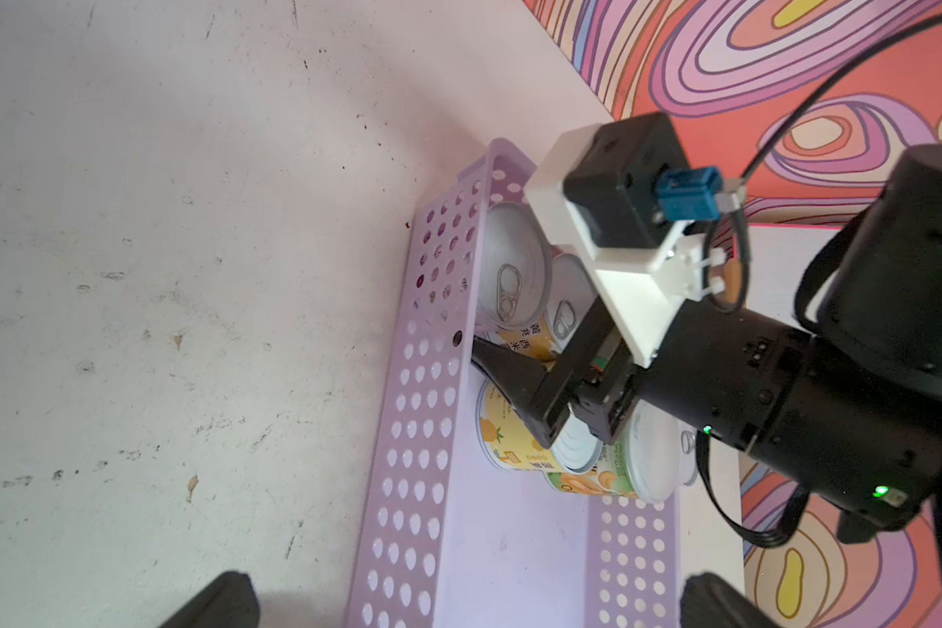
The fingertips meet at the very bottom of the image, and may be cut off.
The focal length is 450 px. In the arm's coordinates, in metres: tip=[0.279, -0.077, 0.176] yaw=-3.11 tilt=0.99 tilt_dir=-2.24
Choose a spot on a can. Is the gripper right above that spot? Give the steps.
Can: at (511, 446)
Spot straight below the gripper: (220, 522)
Gap right in the image ≈ 0.173 m
Gap up in the image ≈ 0.033 m
Image right, in the arm's axes = (cos(yaw), sin(yaw)) = (cos(-3.11), sin(-3.11)) = (-1.000, -0.032)
Image up, in the arm's axes = (-sin(yaw), cos(yaw)) = (0.032, -1.000)
Move = gap right * image right + gap up * image up = 0.173 * (-1.000, -0.032) + 0.033 * (0.032, -1.000) = (-0.172, -0.039) m
New position = tip + move = (0.279, -0.077) + (-0.172, -0.039) = (0.107, -0.116) m
Length of the move = sqrt((-0.172)^2 + (-0.039)^2) = 0.176 m
Lined up (within 0.02 m)? 0.176 >= 0.02, so no
